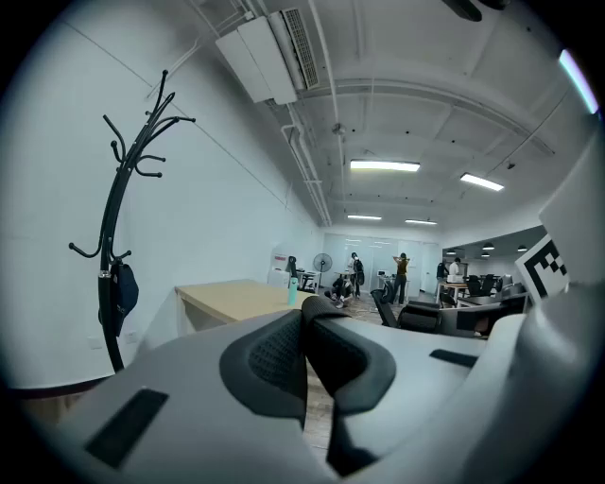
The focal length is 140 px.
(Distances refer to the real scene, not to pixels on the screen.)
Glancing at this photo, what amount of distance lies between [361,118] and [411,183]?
274.7 centimetres

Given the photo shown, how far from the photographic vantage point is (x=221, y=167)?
146.1cm

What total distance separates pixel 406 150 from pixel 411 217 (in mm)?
3269

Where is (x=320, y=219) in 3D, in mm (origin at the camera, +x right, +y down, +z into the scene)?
(704, -891, 5987)

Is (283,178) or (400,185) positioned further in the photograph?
(400,185)

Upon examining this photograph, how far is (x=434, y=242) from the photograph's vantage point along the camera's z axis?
4591mm

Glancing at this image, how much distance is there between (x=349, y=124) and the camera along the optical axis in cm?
248.0

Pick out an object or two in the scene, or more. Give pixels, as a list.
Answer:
- dark blue bag [122, 291]

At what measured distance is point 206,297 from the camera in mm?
1015

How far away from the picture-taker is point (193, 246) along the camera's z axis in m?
1.208

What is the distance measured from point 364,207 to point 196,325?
19.930ft

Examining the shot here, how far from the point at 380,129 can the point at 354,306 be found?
14.506 ft

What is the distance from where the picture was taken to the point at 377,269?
4954 mm

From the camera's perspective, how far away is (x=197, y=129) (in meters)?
1.052

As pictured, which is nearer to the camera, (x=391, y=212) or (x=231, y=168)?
(x=231, y=168)

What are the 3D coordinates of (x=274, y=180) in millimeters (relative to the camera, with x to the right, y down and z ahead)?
(-575, -1180, 2623)

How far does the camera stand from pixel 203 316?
1.233 metres

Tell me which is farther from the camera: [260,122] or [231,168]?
[260,122]
